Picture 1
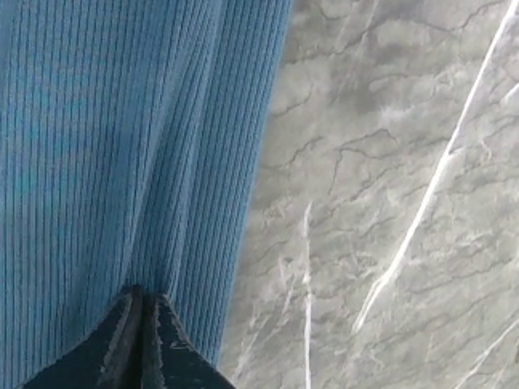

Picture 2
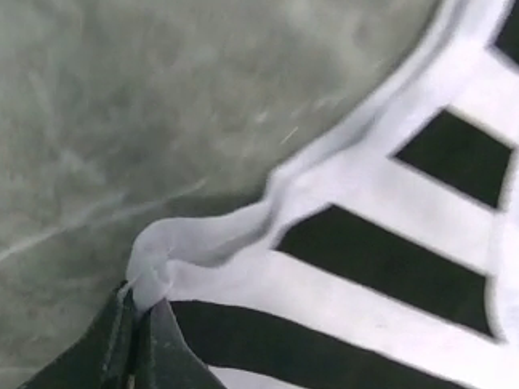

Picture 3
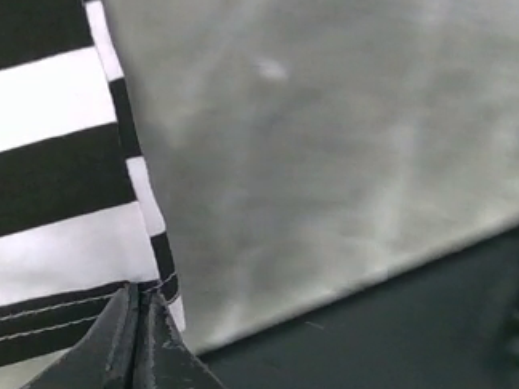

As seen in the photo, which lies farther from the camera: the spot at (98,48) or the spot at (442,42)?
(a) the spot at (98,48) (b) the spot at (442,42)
b

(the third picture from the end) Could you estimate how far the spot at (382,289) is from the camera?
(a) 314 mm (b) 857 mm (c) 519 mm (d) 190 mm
d

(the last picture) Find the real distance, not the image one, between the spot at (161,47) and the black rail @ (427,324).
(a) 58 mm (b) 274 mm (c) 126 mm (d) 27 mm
c

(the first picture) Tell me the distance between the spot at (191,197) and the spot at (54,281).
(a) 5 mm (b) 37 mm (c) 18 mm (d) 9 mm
b

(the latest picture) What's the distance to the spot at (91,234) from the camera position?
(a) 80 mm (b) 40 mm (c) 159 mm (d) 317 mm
c

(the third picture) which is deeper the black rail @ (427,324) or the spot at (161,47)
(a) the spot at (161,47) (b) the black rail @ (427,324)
b

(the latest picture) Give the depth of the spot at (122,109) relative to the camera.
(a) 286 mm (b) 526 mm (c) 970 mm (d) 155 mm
d

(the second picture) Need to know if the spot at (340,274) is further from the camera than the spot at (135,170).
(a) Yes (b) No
a

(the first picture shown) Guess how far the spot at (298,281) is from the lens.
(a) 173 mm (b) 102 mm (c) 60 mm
a

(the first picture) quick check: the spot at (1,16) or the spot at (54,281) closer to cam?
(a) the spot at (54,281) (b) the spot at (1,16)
b

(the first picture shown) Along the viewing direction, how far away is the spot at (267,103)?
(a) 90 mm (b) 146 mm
b

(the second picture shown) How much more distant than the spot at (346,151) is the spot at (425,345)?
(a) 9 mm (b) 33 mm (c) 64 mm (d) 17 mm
b

